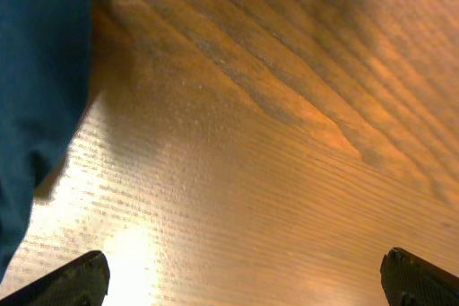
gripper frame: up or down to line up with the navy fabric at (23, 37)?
up

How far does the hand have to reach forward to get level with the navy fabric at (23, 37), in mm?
56mm

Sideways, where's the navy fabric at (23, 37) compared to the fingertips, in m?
left: 0.089m

